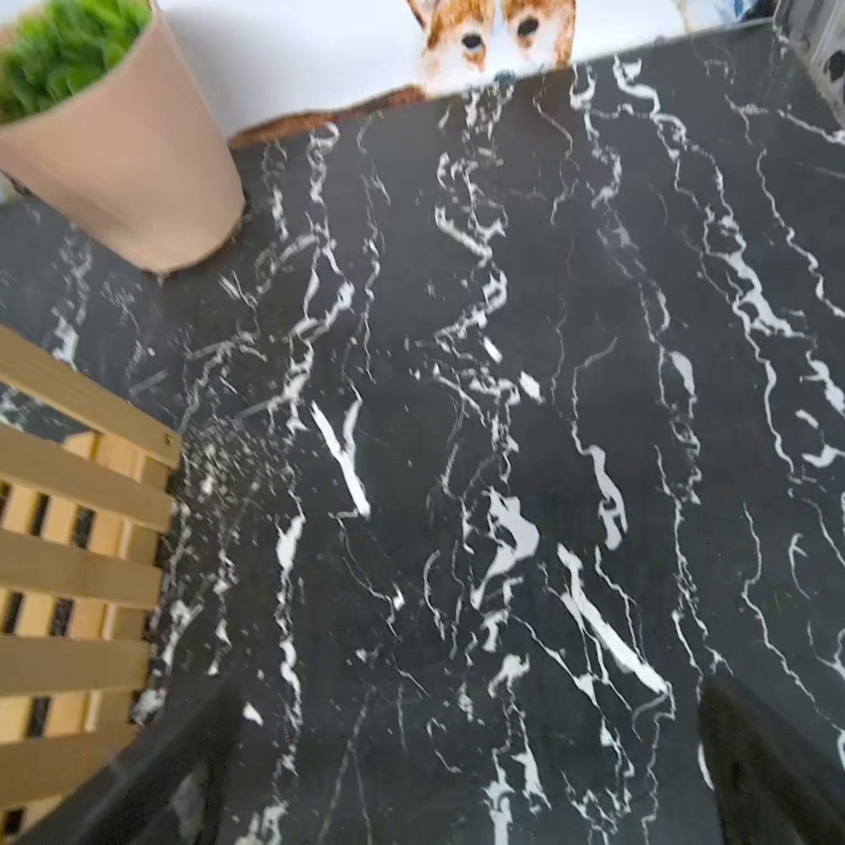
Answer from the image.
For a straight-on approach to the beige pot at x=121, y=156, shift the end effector 21.1 cm left and 9.7 cm up.
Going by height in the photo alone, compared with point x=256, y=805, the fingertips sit higher.
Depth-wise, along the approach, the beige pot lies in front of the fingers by 25.6 cm.
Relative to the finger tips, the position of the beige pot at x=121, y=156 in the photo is higher.
